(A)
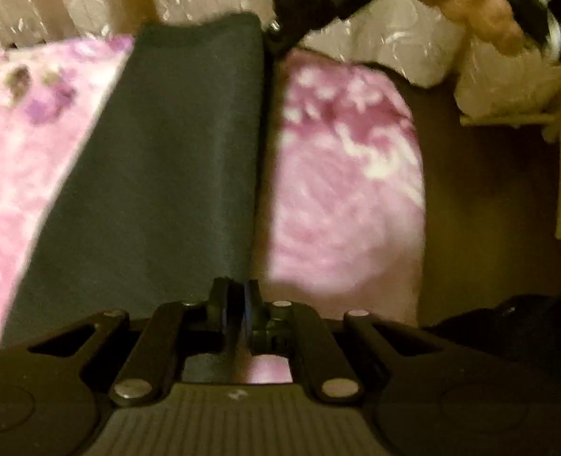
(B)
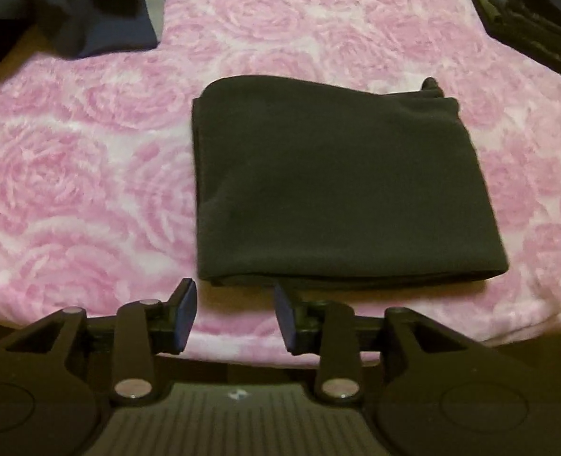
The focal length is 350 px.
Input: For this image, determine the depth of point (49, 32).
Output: 11.8 in
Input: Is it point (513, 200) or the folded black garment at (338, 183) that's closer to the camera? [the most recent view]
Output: the folded black garment at (338, 183)
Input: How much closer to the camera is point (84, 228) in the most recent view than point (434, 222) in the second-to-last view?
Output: 19.4 in
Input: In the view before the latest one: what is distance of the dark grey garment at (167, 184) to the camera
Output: 8.0 in
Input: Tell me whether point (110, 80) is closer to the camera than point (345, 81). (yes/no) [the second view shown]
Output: yes
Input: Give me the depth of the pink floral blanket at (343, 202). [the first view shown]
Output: 7.8 in
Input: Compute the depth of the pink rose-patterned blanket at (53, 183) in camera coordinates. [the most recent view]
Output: 11.3 in
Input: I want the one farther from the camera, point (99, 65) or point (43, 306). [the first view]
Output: point (99, 65)
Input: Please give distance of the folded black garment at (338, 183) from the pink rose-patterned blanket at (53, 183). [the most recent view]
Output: 10.3 in
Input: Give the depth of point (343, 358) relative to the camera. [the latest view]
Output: 3.0 in
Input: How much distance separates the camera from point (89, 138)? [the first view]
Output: 8.5 in
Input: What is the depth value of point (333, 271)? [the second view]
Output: 10.6 in
